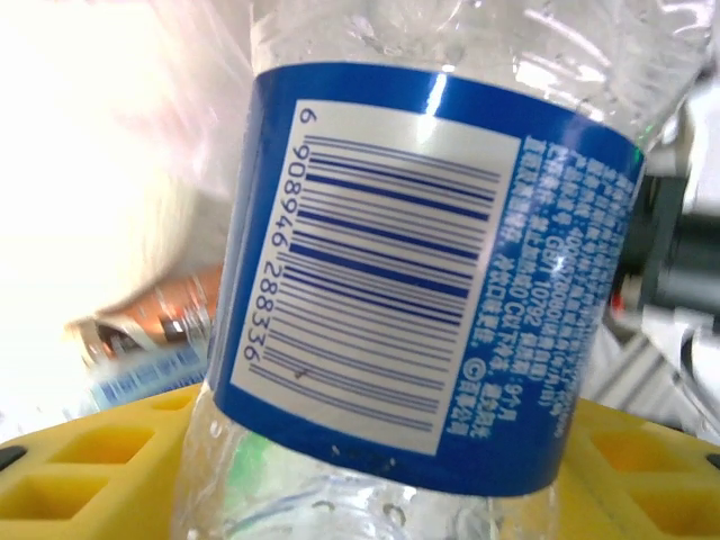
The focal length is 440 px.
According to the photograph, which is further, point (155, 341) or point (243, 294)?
point (155, 341)

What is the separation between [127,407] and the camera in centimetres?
7.8

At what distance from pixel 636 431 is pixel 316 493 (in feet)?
0.171

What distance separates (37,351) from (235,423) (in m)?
0.384

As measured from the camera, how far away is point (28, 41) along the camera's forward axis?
0.490 ft

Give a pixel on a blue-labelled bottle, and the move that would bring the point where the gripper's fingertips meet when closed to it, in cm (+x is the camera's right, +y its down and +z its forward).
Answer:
[416,270], offset (0.6, -2.9, -4.4)

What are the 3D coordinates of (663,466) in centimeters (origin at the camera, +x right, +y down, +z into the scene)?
(4.4, 2.9, 6.3)

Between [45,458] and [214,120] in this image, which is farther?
[214,120]

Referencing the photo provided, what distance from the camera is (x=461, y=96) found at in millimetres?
49

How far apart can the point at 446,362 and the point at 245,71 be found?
0.209 meters

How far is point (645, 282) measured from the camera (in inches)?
7.51

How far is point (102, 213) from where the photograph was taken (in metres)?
0.252

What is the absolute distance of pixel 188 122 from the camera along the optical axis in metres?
0.212

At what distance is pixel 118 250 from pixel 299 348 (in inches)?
11.32

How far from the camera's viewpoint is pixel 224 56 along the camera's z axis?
20.2cm

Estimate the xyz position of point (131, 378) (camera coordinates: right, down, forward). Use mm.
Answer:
(-164, 80, 315)

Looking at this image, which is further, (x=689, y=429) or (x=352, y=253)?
(x=689, y=429)

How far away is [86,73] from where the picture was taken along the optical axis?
0.546ft
